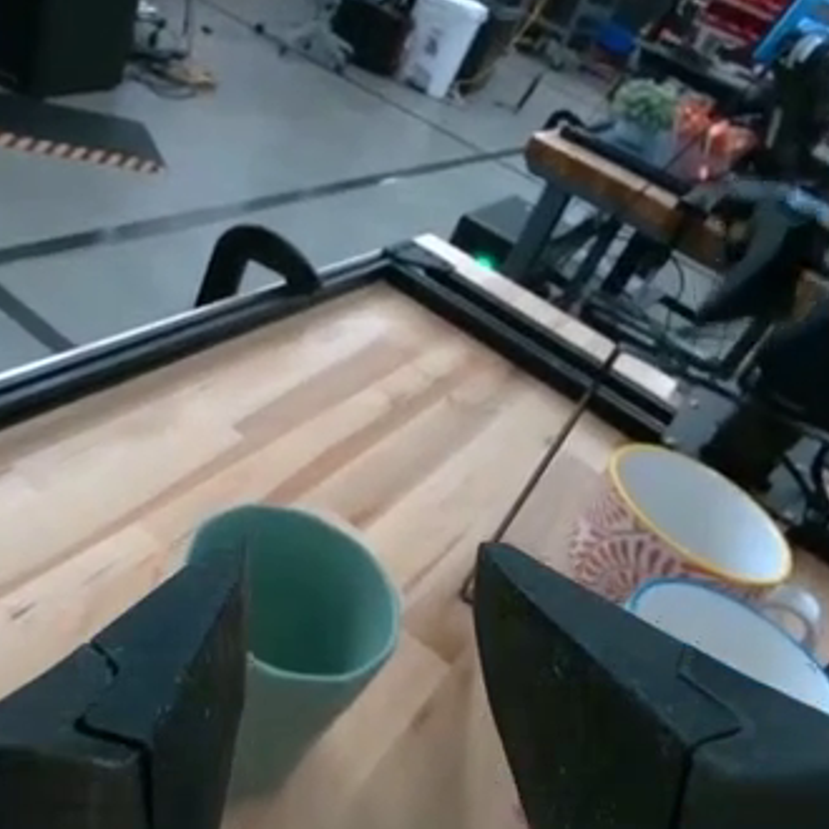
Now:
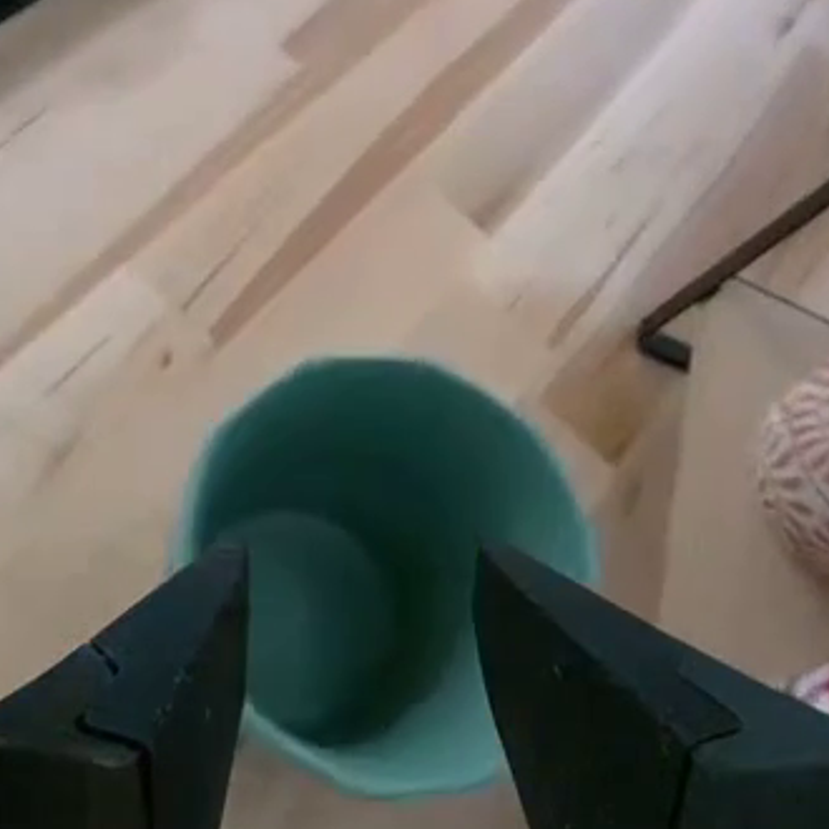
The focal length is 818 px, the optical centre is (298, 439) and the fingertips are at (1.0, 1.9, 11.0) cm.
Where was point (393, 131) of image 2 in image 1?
[300, 473]
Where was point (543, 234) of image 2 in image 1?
[397, 532]
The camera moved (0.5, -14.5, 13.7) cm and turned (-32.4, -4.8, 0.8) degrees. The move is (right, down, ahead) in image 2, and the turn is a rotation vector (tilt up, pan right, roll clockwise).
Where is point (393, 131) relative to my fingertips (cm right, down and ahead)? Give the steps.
Same point in image 1: (300, 473)
Lens distortion: small
With the camera's turn undone = (300, 473) rotated by (32.4, 4.8, -0.8) degrees = (373, -36)
Parallax in y = -36 − 131 = -167 px
Pixels from centre = -36 − 439 = -475 px
Depth = (focal length × move down − pixels from centre × move ahead) / parallax = (818 × (-14.5) − (-475) × 13.7) / (-167) = (-11861 − (-6507.5)) / (-167) = -5353.5 / (-167) = 32.1 cm
Right of the camera = (x − centre x) × depth / focal length = (393 − 298) × 32.1 / 818 = 3.7 cm
Down from the camera = (y − centre y) × depth / focal length = (131 − 439) × 32.1 / 818 = -12.1 cm
From the fingertips = (right, down, depth) − fingertips = (3.7, -12.1, 32.1) − (1.0, 1.9, 11.0) = (2.7, -14.0, 21.1) cm
Between the fingers? no
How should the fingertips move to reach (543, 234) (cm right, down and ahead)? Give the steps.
Same point in image 1: (397, 532)
Lens distortion: small
With the camera's turn undone = (397, 532) rotated by (32.4, 4.8, -0.8) degrees = (482, 37)
Parallax in y = 37 − 234 = -197 px
Pixels from centre = 37 − 439 = -402 px
Depth = (focal length × move down − pixels from centre × move ahead) / parallax = (818 × (-14.5) − (-402) × 13.7) / (-197) = (-11861 − (-5507.4)) / (-197) = -6353.6 / (-197) = 32.3 cm
Right of the camera = (x − centre x) × depth / focal length = (543 − 298) × 32.3 / 818 = 9.7 cm
Down from the camera = (y − centre y) × depth / focal length = (234 − 439) × 32.3 / 818 = -8.1 cm
From the fingertips = (right, down, depth) − fingertips = (9.7, -8.1, 32.3) − (1.0, 1.9, 11.0) = (8.7, -10.0, 21.3) cm
Between the fingers? no
